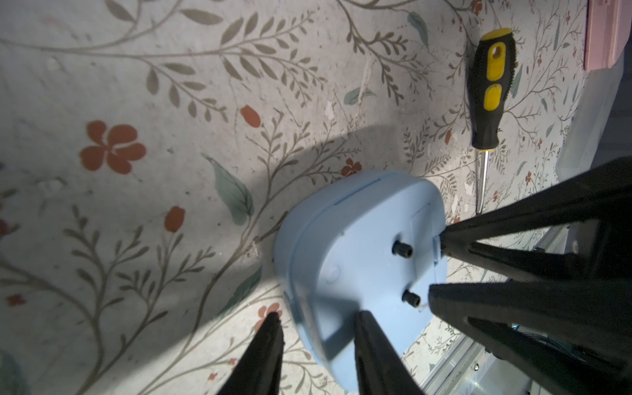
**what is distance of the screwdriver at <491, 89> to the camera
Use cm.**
16 cm

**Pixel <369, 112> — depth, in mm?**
126 mm

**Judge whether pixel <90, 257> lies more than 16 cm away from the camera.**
Nope

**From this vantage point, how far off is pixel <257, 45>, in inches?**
4 in

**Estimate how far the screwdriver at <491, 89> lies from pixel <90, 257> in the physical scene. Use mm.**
243 mm

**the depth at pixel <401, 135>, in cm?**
14 cm

